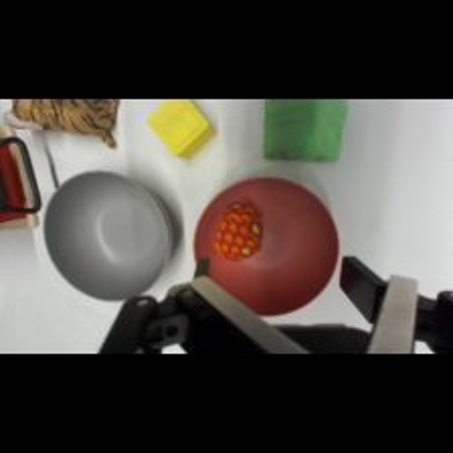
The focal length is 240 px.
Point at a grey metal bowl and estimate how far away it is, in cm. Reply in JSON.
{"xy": [106, 235], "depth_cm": 37.7}
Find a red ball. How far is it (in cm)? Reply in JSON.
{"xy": [239, 231], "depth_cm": 30.8}
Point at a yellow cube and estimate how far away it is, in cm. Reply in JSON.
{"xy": [180, 128], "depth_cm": 28.7}
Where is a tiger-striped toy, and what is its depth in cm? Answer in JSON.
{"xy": [71, 116], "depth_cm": 29.3}
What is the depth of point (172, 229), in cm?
36.3
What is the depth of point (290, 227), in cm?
33.5
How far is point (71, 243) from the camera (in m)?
0.35
